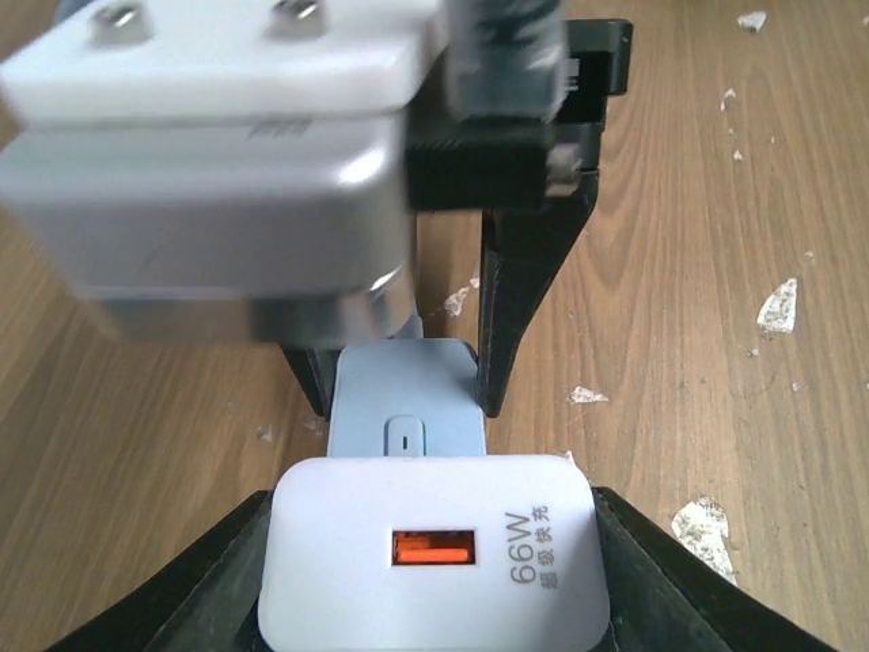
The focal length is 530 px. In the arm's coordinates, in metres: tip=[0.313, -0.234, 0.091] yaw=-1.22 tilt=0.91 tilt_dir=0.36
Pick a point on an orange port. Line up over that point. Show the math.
Orange port: at (414, 549)
Spot straight below the gripper: (436, 522)
Error right in the picture ≈ -0.003 m
Error up in the picture ≈ -0.005 m
Picture right, in the arm's axes = (cos(yaw), sin(yaw)) = (cos(-1.22), sin(-1.22)) = (0.344, -0.939)
Picture up, in the arm's axes = (-sin(yaw), cos(yaw)) = (0.939, 0.344)
Move = error right × picture right + error up × picture up = -0.003 × (0.344, -0.939) + (-0.005) × (0.939, 0.344) = (-0.006, 0.001) m
New position = tip + move = (0.313, -0.234) + (-0.006, 0.001) = (0.307, -0.233) m
Distance to move = √((-0.006)² + 0.001²) = 0.006 m
Lined up to begin with (within 0.02 m)? 0.006 < 0.02, so yes
